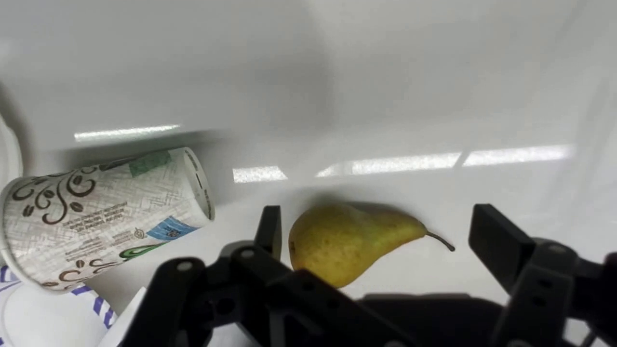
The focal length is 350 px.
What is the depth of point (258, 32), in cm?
27.2
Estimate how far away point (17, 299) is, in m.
0.32
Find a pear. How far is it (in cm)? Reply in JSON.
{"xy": [337, 241], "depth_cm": 25.3}
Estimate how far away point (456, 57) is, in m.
0.28
